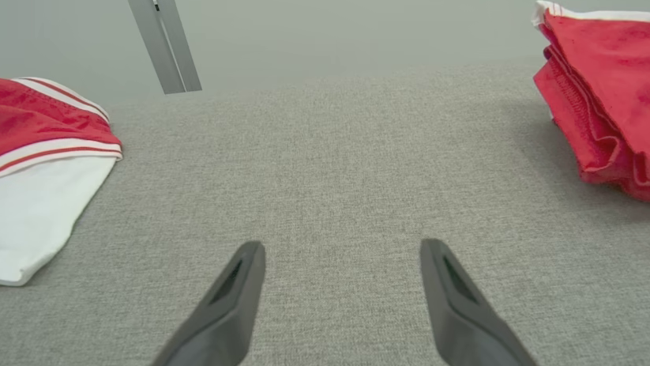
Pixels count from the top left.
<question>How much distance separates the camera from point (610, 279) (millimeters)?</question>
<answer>177 mm</answer>
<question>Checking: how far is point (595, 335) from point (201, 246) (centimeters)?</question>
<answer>19.4 cm</answer>
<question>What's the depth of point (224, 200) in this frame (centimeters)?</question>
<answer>24.6 cm</answer>
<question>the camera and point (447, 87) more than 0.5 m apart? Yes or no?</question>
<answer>no</answer>
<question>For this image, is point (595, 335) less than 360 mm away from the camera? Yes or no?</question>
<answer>yes</answer>
